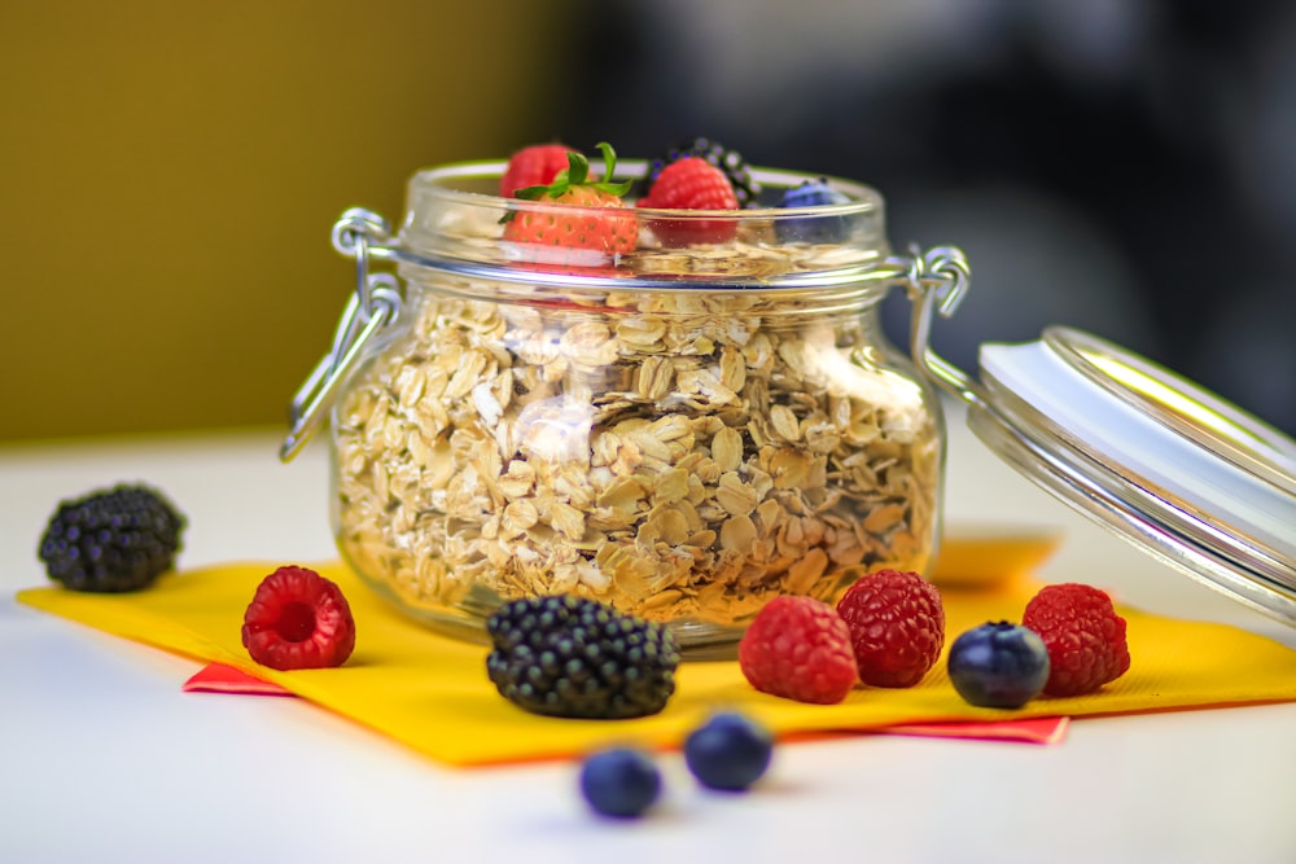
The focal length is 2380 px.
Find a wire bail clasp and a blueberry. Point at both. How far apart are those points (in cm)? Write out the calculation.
Wire bail clasp: pixel (349, 327), depth ~ 41.9 cm
Blueberry: pixel (998, 665), depth ~ 35.3 cm
Gap across the image ~ 11.8 cm
Depth gap = 41.9 - 35.3 = 6.6 cm
Straight-line distance = sqrt(gap across the image**2 + depth gap**2) = sqrt(11.8**2 + 6.6**2) = 13.5 cm
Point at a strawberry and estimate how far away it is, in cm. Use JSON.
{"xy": [576, 219], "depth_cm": 37.7}
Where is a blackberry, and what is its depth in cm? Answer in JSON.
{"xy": [579, 658], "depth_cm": 34.4}
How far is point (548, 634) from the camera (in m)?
0.345
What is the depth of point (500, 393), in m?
0.379
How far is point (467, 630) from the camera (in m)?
0.394
